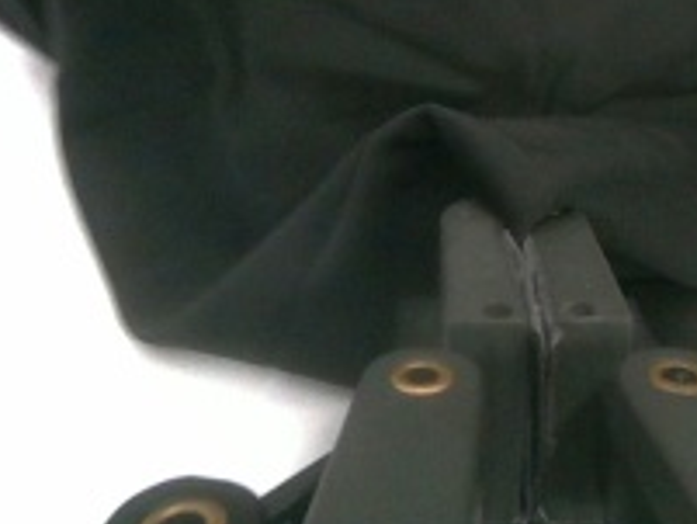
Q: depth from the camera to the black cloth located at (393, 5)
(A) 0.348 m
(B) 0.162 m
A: (B) 0.162 m
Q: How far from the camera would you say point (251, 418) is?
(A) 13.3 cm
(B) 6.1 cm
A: (A) 13.3 cm
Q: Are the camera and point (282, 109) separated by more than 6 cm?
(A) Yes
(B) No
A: (A) Yes
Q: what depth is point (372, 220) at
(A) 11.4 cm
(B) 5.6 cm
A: (A) 11.4 cm
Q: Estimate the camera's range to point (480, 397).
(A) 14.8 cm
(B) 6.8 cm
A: (B) 6.8 cm
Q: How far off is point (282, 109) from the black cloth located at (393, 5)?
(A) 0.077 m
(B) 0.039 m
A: (B) 0.039 m
